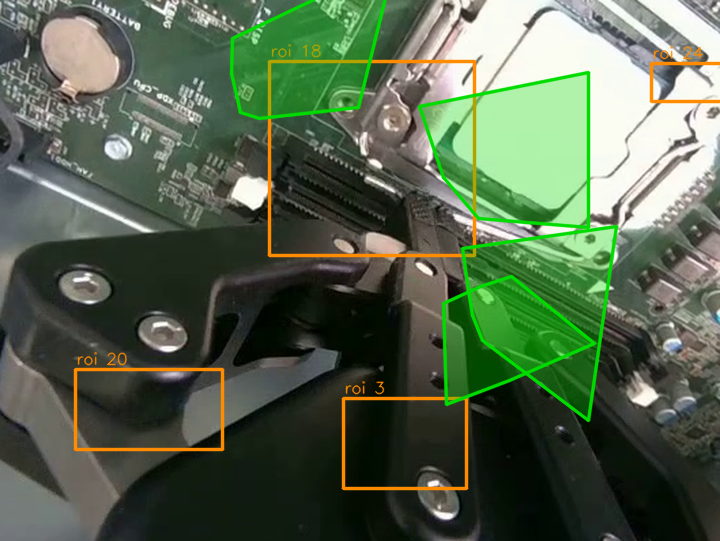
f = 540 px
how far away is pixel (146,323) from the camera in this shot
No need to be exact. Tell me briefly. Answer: Maybe 7 centimeters.
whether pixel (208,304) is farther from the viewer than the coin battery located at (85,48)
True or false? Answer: False
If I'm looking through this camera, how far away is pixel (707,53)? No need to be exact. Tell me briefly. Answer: About 13 centimeters.
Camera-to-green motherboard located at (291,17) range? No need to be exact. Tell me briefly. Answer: Approximately 14 centimeters.
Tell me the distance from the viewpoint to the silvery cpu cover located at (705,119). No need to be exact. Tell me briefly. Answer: Around 14 centimeters.
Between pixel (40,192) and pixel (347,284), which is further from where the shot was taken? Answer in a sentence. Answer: The farther one is pixel (40,192).
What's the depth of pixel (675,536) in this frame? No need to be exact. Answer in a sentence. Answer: I'd say 8 centimeters.
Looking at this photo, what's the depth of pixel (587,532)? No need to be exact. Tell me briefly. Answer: 7 centimeters from the camera.
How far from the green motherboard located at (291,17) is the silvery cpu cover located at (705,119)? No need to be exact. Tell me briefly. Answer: Approximately 11 centimeters.
